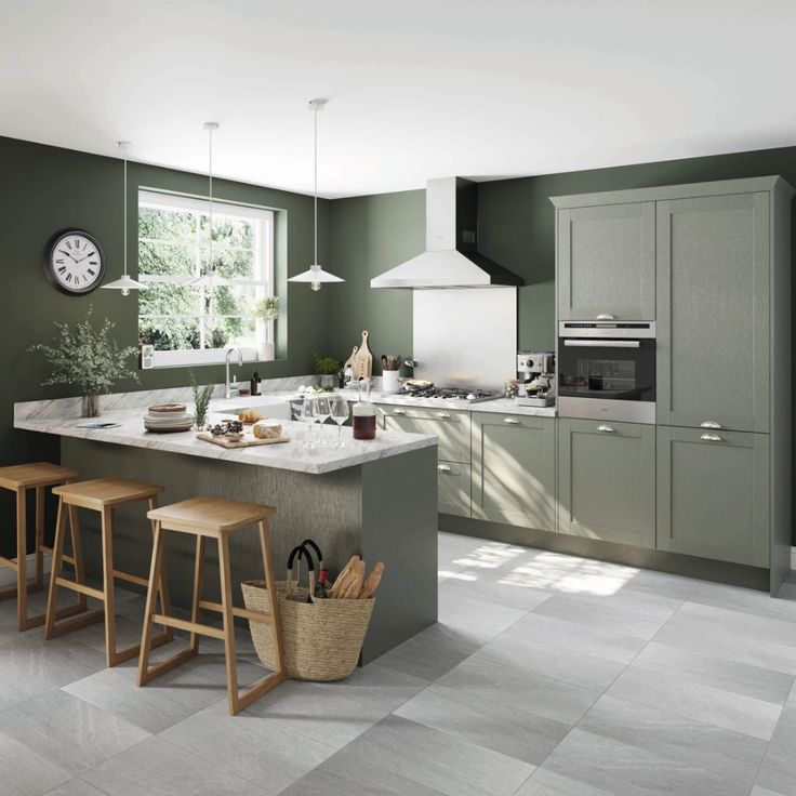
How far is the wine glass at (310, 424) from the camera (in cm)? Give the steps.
Edges: (306, 395), (313, 447)
True size ≈ 23.6 cm
Apparent size = √((313 - 306)² + (447 - 395)²) = 52 px
Focal length ≈ 770 px
Distance from the camera = focal length · true size / apparent size = 770 · 23.6 / 52 = 349.5 cm
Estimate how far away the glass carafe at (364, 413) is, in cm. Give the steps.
Edges: (364, 379), (364, 440)
True size ≈ 28.2 cm
Apparent size = 440 - 379 = 61 px
Distance from the camera = focal length · true size / apparent size = 770 · 28.2 / 61 = 356.0 cm
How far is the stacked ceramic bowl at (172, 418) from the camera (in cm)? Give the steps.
Edges: (143, 420), (193, 417)
True size ≈ 25.1 cm
Apparent size = √((193 - 143)² + (420 - 417)²) = 50 px
Distance from the camera = focal length · true size / apparent size = 770 · 25.1 / 50 = 386.5 cm
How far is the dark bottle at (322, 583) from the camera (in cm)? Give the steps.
Edges: (323, 569), (320, 598)
True size ≈ 12.2 cm
Apparent size = √((323 - 320)² + (598 - 569)²) = 29 px
Distance from the camera = focal length · true size / apparent size = 770 · 12.2 / 29 = 323.9 cm
